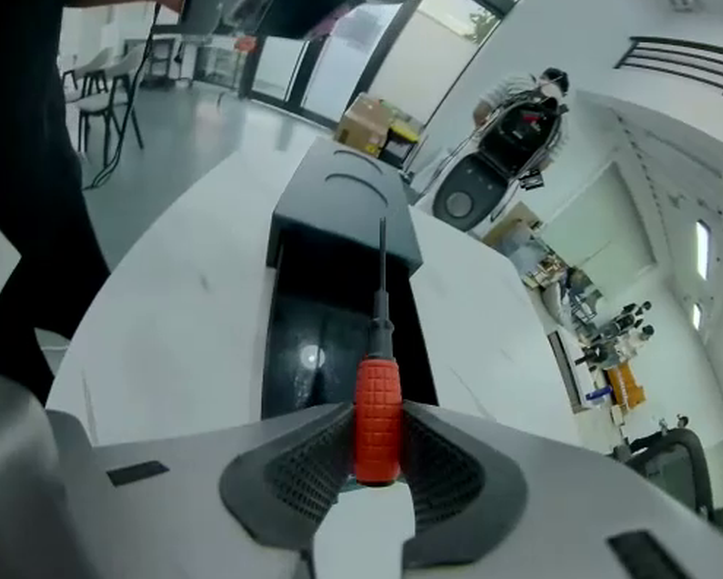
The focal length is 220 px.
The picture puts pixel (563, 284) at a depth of 12ft.
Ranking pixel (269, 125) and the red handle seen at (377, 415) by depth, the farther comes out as pixel (269, 125).
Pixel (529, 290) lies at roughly 11ft from the camera.
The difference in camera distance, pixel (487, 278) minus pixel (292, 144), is -6ft.
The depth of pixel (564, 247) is 10ft.
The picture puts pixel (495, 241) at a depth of 10ft.
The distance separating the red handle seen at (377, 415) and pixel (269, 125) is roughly 11ft.
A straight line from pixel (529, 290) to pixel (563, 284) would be 3ft long.
